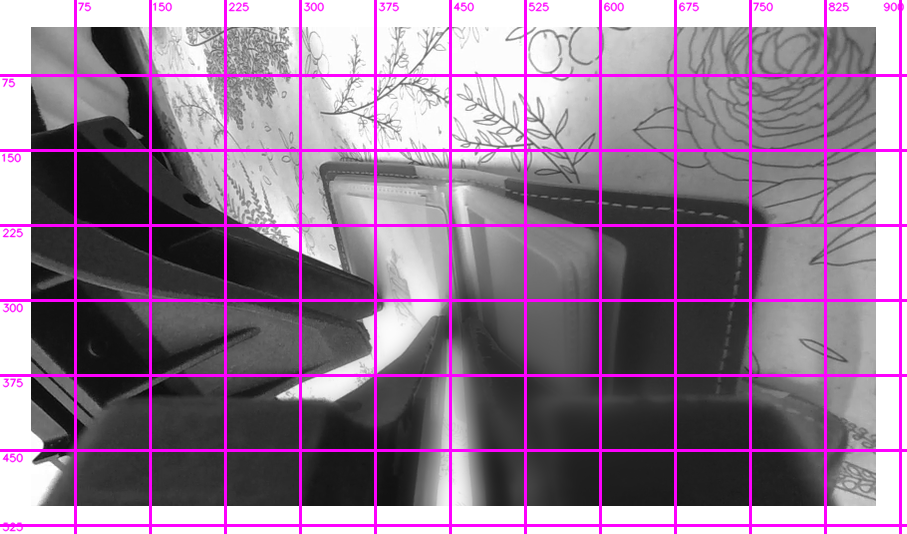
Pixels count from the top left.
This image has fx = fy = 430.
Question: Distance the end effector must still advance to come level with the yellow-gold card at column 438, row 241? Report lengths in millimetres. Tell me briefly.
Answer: 12 mm ahead.

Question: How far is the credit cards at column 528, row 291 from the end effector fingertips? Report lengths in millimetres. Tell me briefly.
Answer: roughly 48 mm

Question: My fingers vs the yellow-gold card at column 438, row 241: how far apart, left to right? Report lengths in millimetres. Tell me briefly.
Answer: Something like 5 mm to the left.

